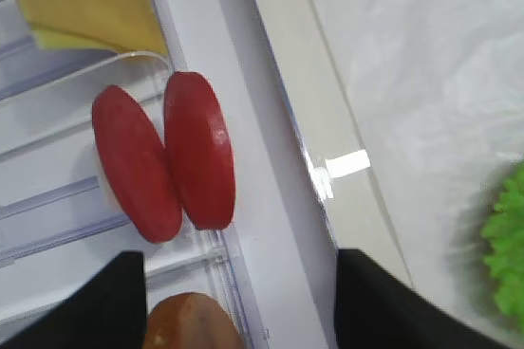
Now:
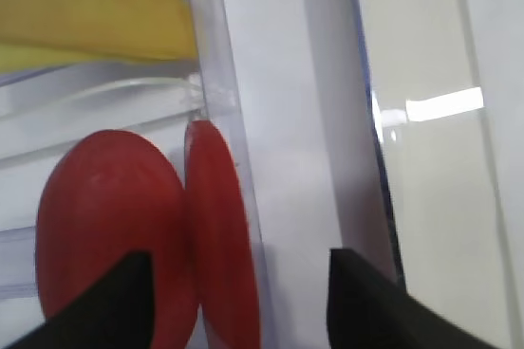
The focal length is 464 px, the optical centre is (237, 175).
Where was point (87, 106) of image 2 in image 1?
[79, 102]
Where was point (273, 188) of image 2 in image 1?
hidden
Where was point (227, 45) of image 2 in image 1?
[179, 49]
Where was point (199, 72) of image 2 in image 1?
[162, 68]
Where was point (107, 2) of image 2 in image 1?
[109, 17]
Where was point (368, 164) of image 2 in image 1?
[277, 110]
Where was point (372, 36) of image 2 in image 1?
[269, 35]
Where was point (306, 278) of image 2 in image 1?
[247, 188]
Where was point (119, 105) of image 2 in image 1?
hidden
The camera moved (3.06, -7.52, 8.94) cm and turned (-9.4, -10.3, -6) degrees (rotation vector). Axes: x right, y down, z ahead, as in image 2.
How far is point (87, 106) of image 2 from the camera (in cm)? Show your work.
Match in image 1: (79, 102)
Lens distortion: small
Without the rotation = (79, 102) rotated by (9.4, 10.3, 6) degrees = (175, 14)
Parallax in y = 14 − 106 = -92 px
Pixels from centre = 14 − 175 = -161 px
Depth = (focal length × move down − pixels from centre × move ahead) ÷ parallax = (464 × (-7.52) − (-161) × 8.94) ÷ (-92) = (-3489.28 − (-1439.34)) ÷ (-92) = -2049.94 ÷ (-92) = 22.3 cm
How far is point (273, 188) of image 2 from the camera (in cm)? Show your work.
Match in image 1: hidden, so can't triangulate
Depth ≈ 18.8 cm
